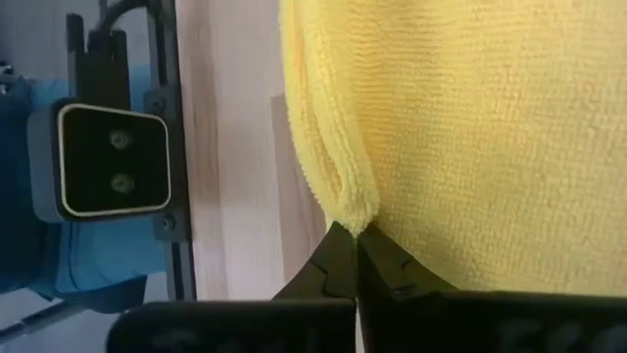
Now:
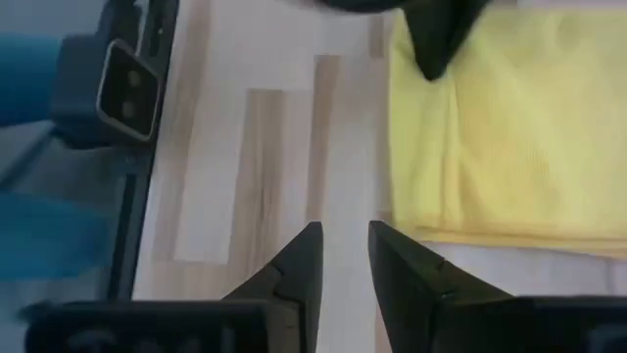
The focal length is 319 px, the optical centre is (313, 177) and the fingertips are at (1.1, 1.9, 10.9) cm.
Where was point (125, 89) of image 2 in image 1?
[117, 157]
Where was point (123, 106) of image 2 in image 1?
[113, 183]
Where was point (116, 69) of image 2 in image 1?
[94, 137]
